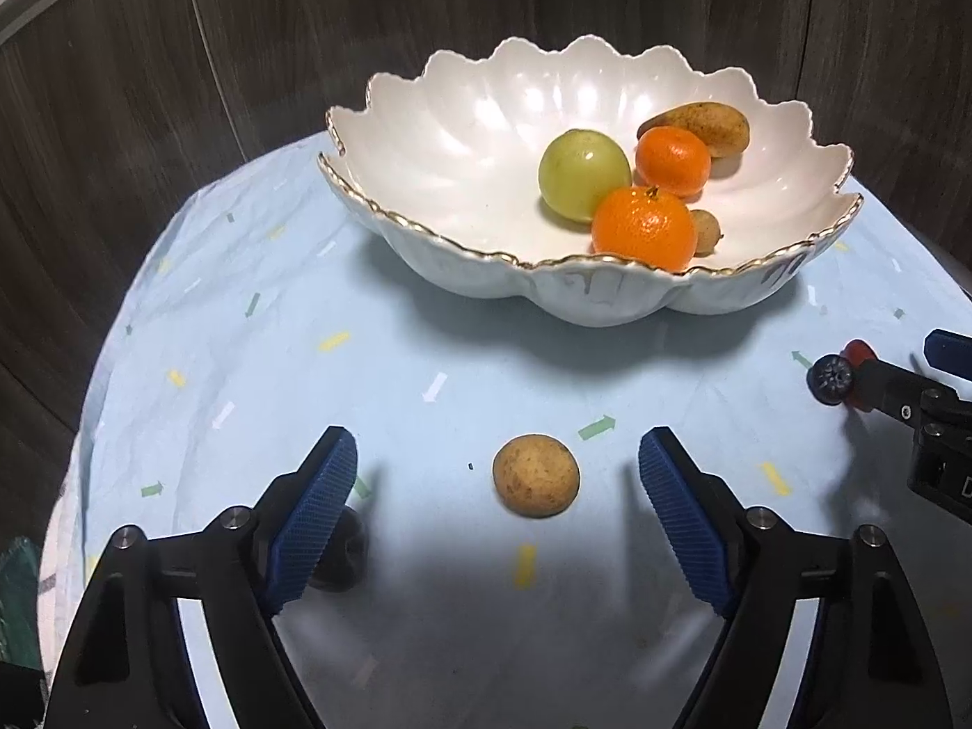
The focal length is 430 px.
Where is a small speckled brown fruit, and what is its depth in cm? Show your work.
Location: (536, 475)
Edges: (492, 476), (580, 476)
Size in pixels = 580 - 492 = 88 px
True size ≈ 2.7 cm
Distance = focal length * true size / size in pixels = 430 * 2.7 / 88 = 13.2 cm
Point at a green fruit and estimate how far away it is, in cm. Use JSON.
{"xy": [584, 174], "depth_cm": 19.3}
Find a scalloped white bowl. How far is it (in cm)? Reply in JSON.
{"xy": [433, 138], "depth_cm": 26.9}
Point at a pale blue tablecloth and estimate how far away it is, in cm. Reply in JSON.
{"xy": [392, 346], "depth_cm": 18.3}
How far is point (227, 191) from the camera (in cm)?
30.3
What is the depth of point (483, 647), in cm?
10.1
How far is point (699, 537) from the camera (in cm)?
7.3
